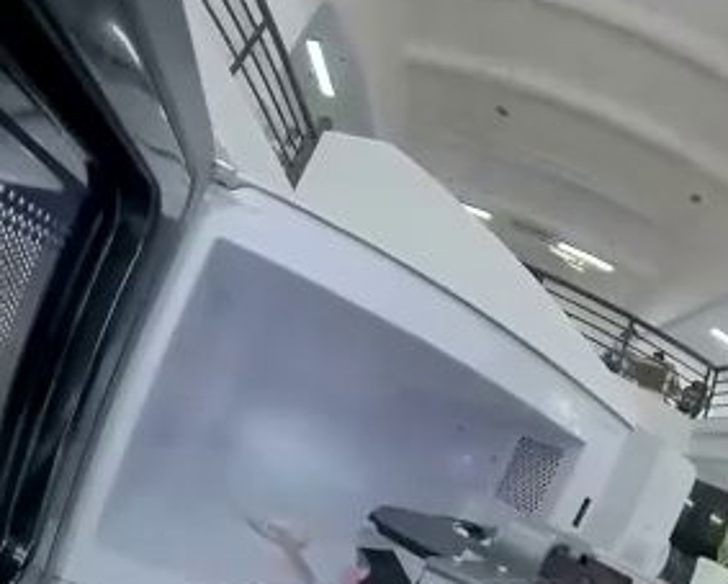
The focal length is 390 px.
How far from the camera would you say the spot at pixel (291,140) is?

4462 mm

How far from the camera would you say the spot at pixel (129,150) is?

95 mm

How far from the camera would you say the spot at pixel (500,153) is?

6244 mm

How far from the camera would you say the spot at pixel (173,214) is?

142 mm

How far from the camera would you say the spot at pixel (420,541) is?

198 mm

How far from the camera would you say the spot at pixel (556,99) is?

5189 mm

